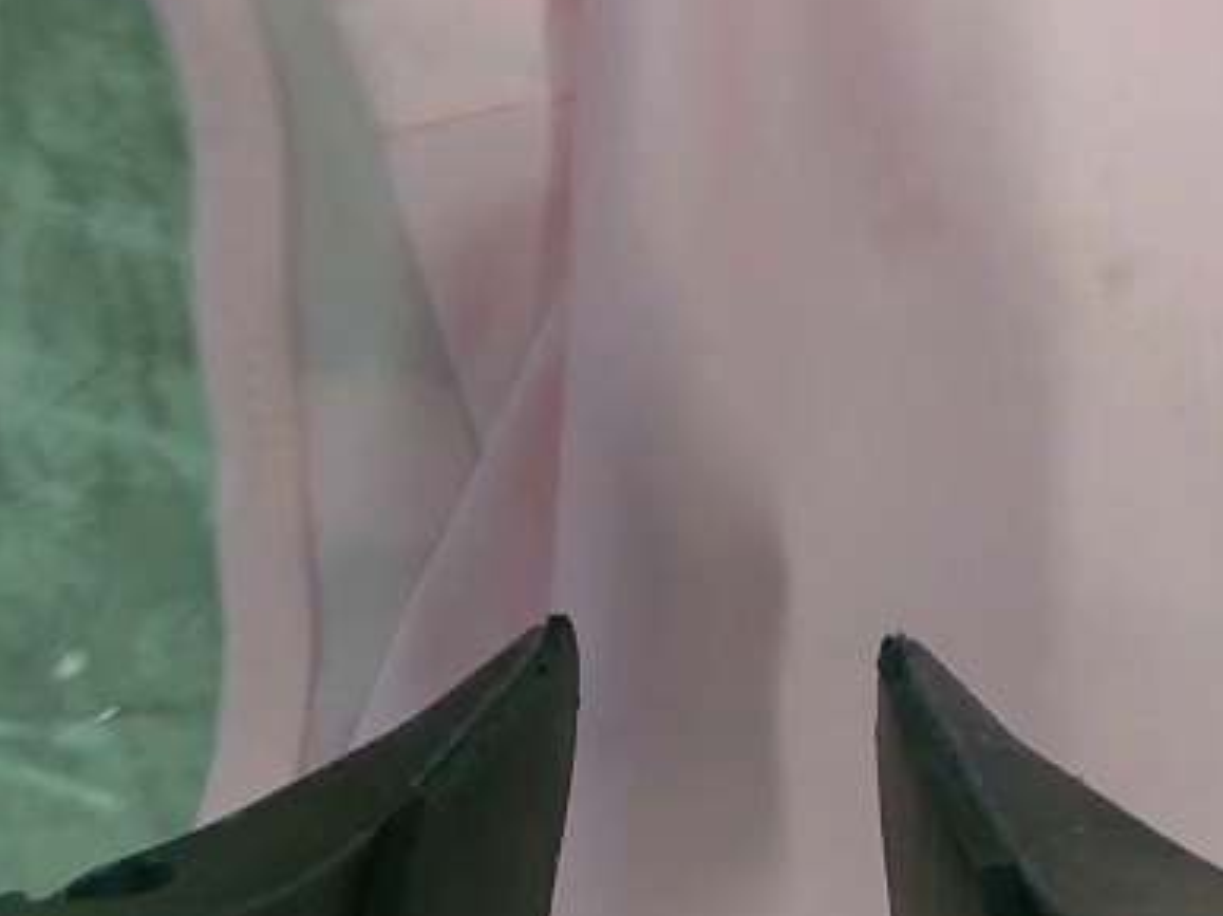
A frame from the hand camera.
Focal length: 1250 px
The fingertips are 0.05 metres off the table.
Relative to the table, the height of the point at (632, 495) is 0.02 metres.
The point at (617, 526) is 0.02 metres above the table.
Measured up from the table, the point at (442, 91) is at 0.00 metres.
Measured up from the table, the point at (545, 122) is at 0.00 metres.
